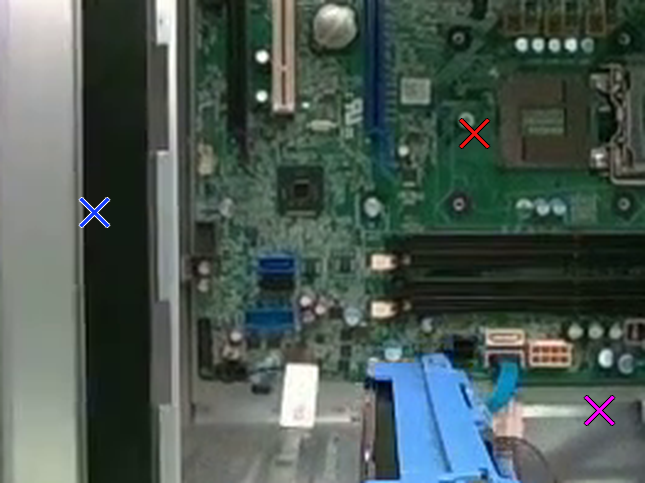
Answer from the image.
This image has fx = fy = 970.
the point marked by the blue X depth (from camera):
29 centimeters
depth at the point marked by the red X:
44 centimeters
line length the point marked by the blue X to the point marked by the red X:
21 centimeters
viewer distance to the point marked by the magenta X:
45 centimeters
